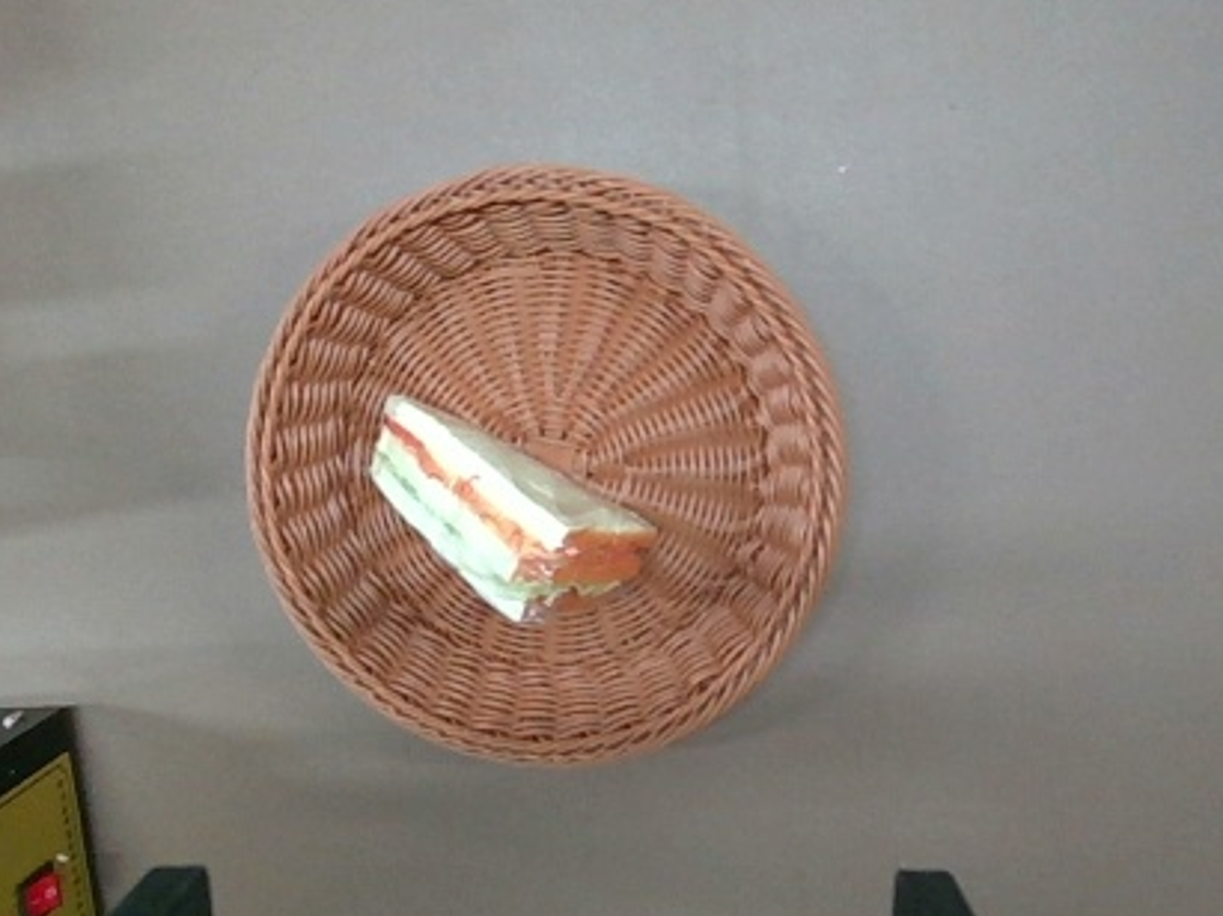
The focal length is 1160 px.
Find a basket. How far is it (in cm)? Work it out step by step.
Position in the image: (328, 402)
Endpoints: (333, 252), (760, 679)
Size in pixels = √((760 - 333)² + (679 - 252)²) = 604 px
True size ≈ 29.3 cm
Distance = focal length × true size / size in pixels = 1160 × 29.3 / 604 = 56.3 cm
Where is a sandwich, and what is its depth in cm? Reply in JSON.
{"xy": [501, 515], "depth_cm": 51.2}
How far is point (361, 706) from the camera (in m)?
0.645
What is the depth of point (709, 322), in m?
0.583
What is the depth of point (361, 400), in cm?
60.0
